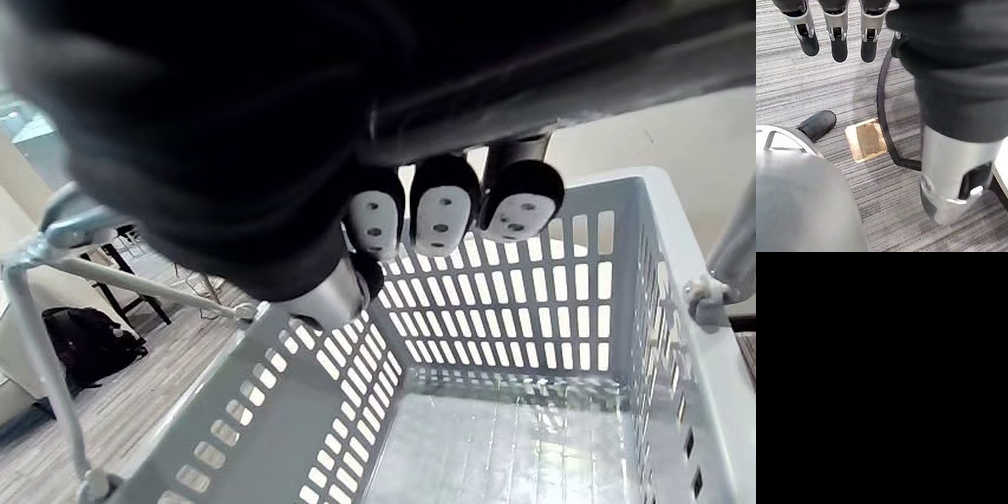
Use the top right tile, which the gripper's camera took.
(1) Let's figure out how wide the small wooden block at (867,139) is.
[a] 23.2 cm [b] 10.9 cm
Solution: [b] 10.9 cm
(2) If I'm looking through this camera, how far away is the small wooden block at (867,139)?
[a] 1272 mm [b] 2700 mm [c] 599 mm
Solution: [c] 599 mm
